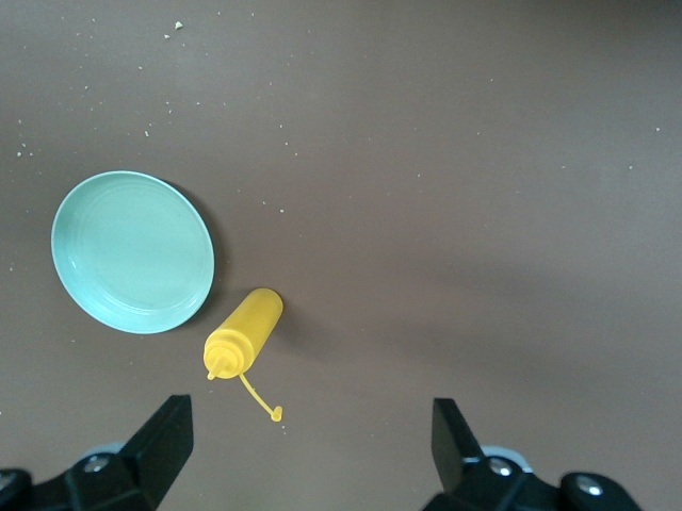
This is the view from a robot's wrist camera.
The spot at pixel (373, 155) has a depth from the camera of 0.463 meters.
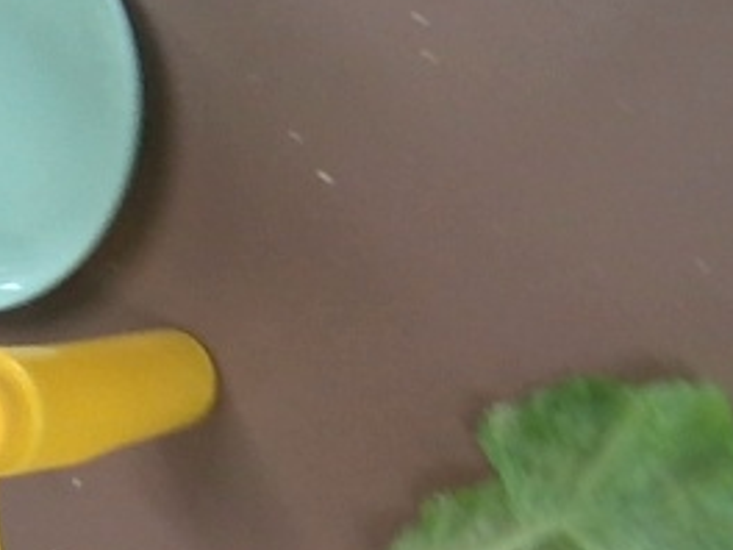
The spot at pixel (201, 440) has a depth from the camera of 0.505 meters.
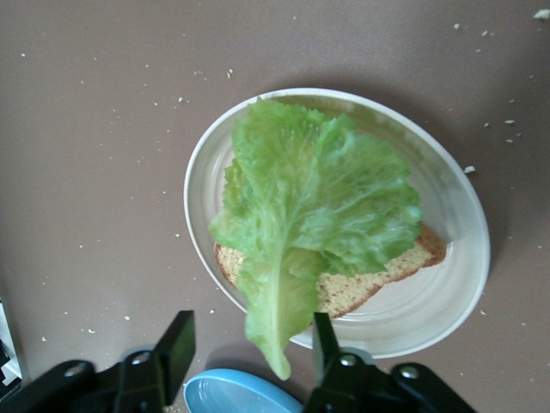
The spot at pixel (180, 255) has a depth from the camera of 0.328 meters.
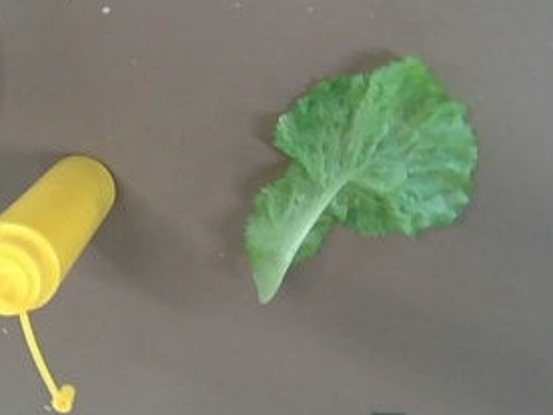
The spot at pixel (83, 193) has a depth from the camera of 0.452 meters.
